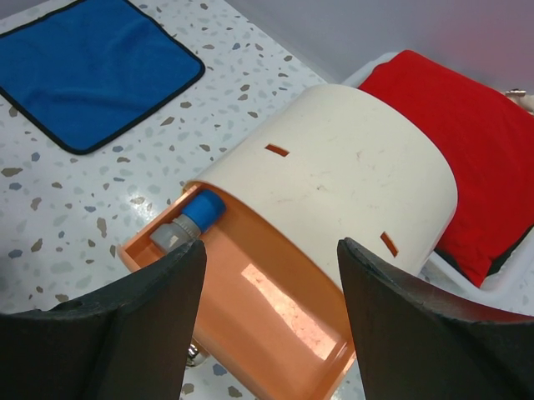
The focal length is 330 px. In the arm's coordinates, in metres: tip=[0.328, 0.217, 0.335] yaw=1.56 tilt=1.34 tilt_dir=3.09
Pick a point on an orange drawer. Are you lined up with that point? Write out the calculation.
Orange drawer: pixel (275, 308)
Where the gripper would land if lowered straight down: (246, 300)
Gap right in the image ≈ 0.025 m
Gap up in the image ≈ -0.006 m
Image right, in the arm's axes = (cos(yaw), sin(yaw)) = (cos(1.56), sin(1.56)) = (0.011, 1.000)
Image up, in the arm's axes = (-sin(yaw), cos(yaw)) = (-1.000, 0.011)
Move = gap right × image right + gap up × image up = 0.025 × (0.011, 1.000) + (-0.006) × (-1.000, 0.011) = (0.006, 0.025) m
New position = tip + move = (0.328, 0.217) + (0.006, 0.025) = (0.334, 0.242) m
Length of the move = √(0.006² + 0.025²) = 0.026 m
Lined up (within 0.02 m)? 0.026 ≥ 0.02, so no
